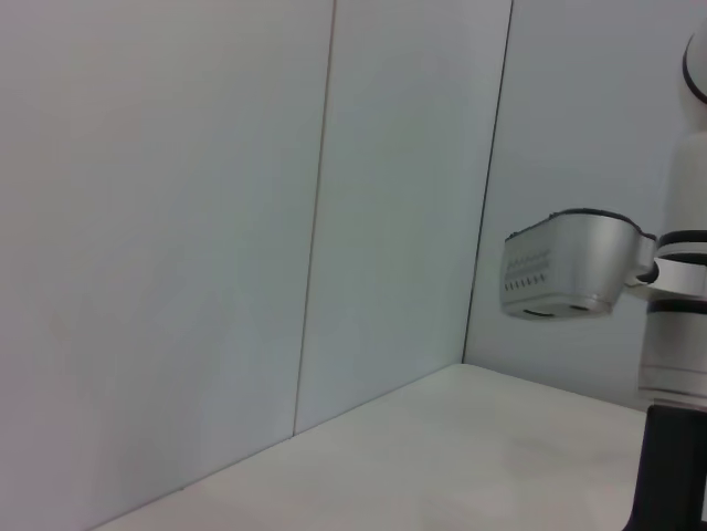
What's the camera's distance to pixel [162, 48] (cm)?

The distance from the camera to pixel [162, 48] is 43.7 cm.

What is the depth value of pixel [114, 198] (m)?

Pixel [114, 198] has a depth from the camera of 0.427 m.

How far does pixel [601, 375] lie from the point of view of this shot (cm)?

From the lens, pixel [601, 375] is about 88.6 cm away.

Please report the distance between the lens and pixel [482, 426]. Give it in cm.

From the viewpoint of this photo, pixel [482, 426] is 73.8 cm away.

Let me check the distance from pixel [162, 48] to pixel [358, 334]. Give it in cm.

The distance separating pixel [162, 48] and pixel [358, 334] is roughly 37.4 cm.

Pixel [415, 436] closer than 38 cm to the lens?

Nope

